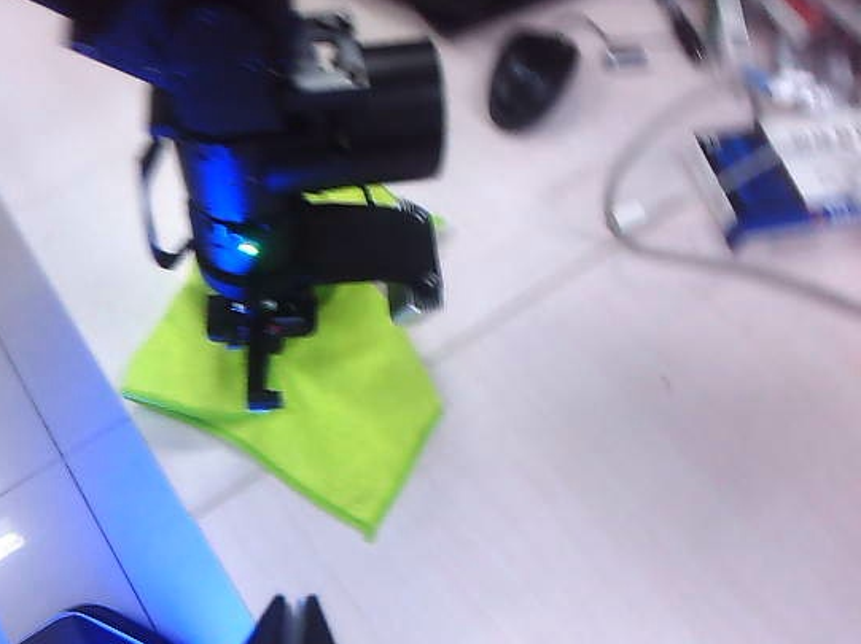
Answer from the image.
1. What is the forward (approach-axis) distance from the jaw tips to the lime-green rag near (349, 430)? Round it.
0.28 m.
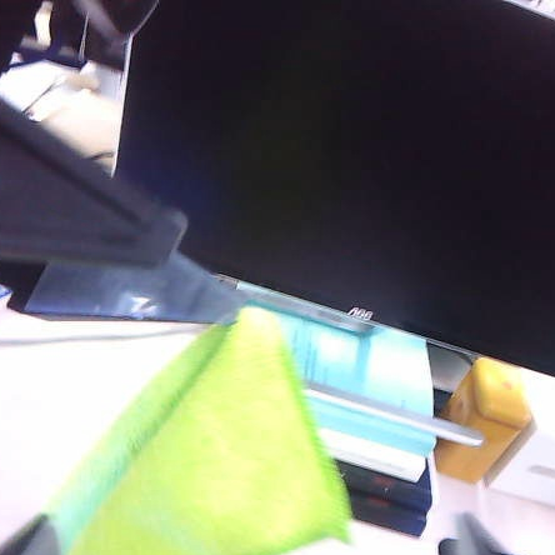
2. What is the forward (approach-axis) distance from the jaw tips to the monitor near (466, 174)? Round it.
0.42 m.
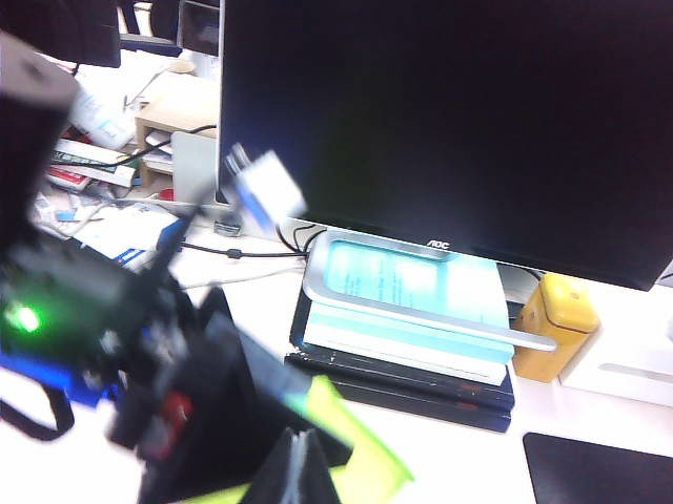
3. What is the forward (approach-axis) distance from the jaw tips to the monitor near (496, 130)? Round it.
0.40 m.
